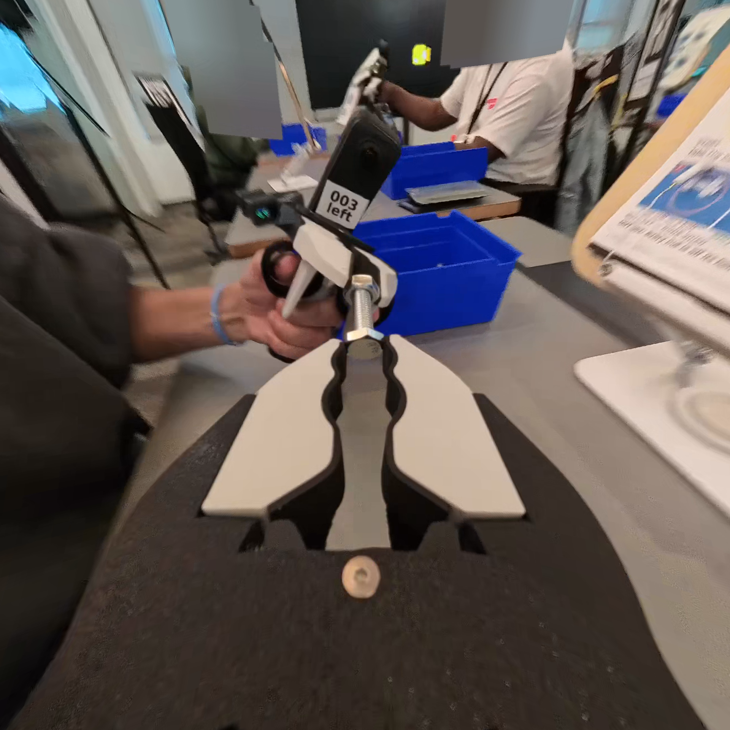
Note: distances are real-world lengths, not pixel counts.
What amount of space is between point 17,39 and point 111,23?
89.7cm

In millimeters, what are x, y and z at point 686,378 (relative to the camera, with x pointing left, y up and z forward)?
(-344, -14, 328)

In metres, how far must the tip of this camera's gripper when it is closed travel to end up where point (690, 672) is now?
0.263

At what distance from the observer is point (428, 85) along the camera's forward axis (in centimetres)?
319.2

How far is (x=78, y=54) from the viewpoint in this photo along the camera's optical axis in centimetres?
323.8

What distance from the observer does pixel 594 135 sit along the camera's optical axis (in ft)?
3.385

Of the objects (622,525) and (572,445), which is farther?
(572,445)

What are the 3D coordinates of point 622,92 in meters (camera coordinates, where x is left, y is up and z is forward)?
(-0.824, 0.873, 0.981)

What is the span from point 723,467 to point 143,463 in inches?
20.91

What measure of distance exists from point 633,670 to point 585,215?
1.525 m

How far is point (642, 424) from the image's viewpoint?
0.293m

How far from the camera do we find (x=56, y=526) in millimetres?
249

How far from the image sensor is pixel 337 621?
4.4 centimetres

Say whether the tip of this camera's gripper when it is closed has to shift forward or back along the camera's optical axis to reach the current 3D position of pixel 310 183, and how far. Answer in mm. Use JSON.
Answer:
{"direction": "forward", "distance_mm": 1020}

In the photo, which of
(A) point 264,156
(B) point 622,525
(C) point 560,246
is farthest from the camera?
(A) point 264,156

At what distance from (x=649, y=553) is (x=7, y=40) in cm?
565.0

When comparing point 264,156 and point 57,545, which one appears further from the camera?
point 264,156

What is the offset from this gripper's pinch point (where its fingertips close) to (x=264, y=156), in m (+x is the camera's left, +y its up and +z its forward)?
(0.585, 1.212, 1.647)

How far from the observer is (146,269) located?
273.4 cm

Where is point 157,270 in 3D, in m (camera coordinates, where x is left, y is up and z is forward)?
(1.263, 0.577, 1.862)

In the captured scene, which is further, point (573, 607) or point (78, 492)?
point (78, 492)

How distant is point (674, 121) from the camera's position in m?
0.258

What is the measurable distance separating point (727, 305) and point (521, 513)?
259 millimetres

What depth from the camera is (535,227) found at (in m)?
0.711

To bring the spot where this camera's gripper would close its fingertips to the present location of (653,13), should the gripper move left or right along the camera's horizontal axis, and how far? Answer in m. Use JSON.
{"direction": "right", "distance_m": 0.759}

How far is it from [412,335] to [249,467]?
0.385 metres

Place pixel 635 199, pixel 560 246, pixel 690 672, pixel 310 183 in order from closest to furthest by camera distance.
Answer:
pixel 690 672 < pixel 635 199 < pixel 560 246 < pixel 310 183
